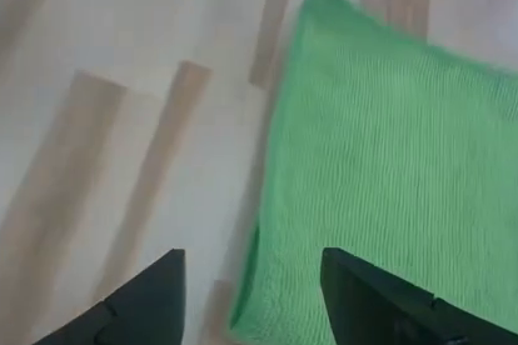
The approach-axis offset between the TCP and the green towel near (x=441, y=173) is 107 mm.
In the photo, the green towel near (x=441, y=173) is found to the right of the gripper.
